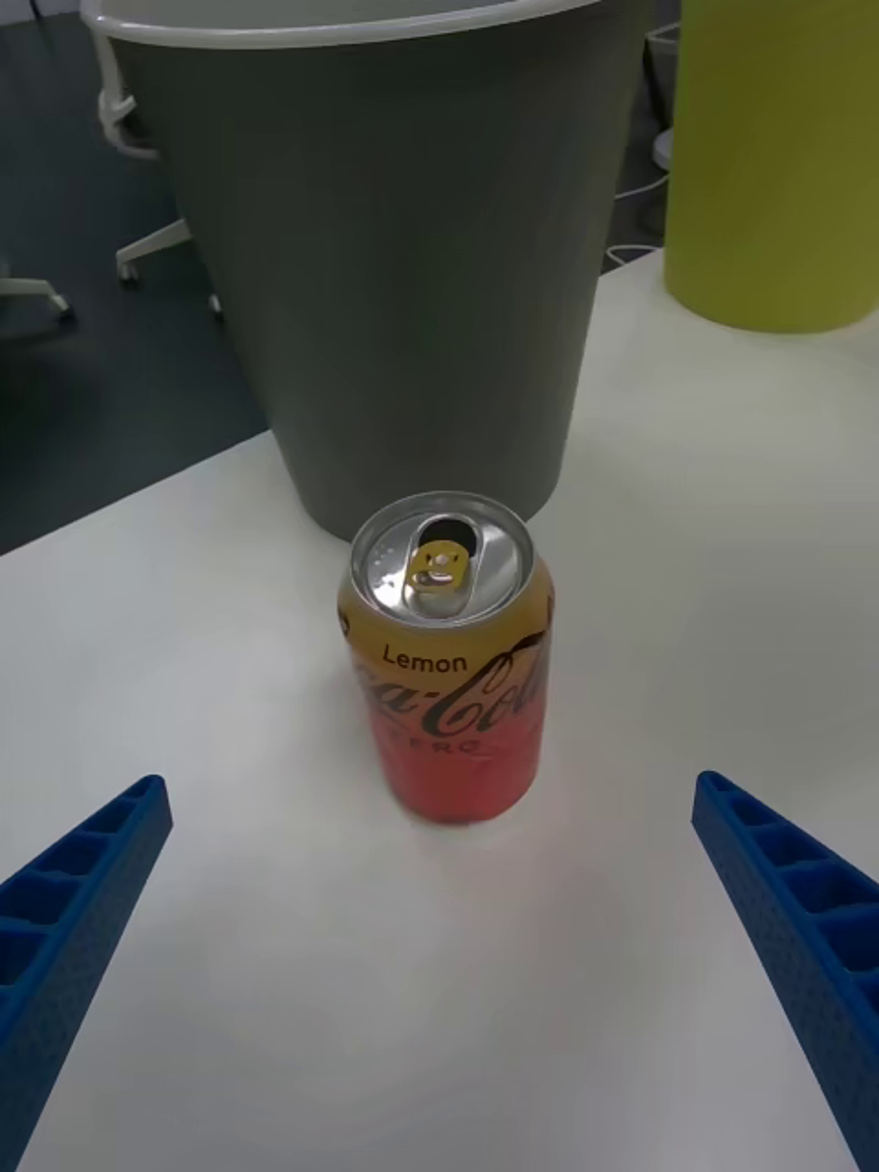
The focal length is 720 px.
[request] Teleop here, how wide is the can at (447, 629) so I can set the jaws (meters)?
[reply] 0.058
